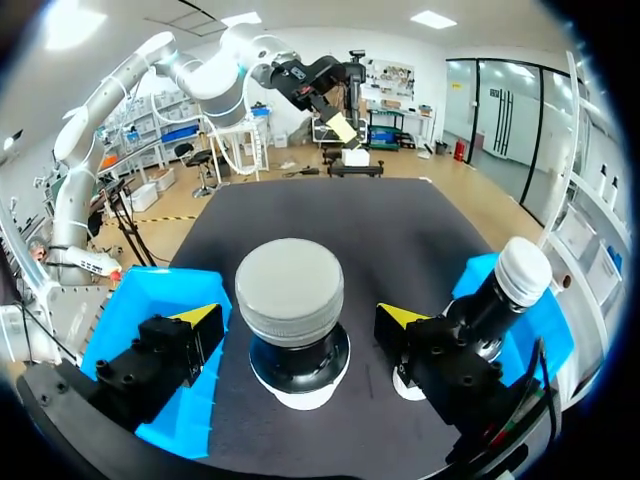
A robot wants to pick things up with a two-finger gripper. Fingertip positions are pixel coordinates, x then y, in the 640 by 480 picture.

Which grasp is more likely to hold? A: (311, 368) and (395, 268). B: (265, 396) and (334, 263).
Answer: B

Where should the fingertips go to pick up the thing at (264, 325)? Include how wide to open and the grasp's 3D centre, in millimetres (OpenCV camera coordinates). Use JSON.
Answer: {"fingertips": [[226, 338], [364, 319]], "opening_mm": 62, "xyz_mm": [-5, 42, 84]}

